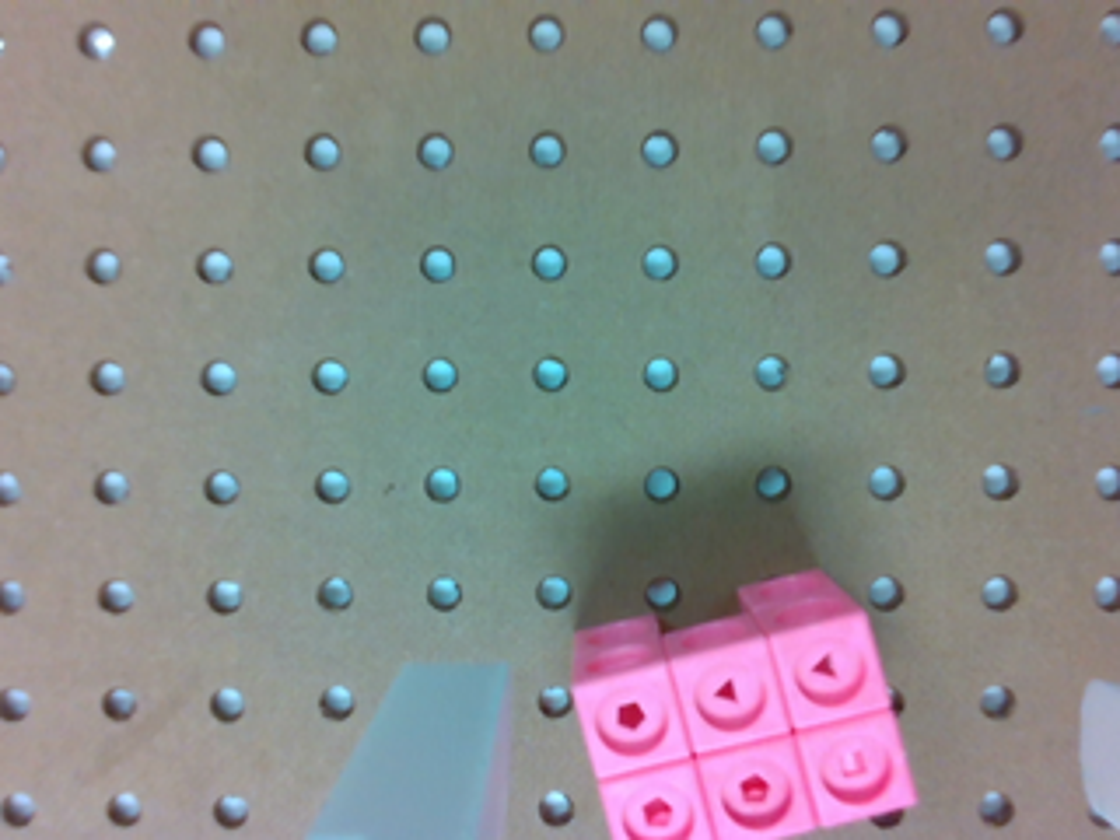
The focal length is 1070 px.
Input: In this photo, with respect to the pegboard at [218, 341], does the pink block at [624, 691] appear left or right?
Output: Right
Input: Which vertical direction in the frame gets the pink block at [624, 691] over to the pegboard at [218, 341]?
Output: Up
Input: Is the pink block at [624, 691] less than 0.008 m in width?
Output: No
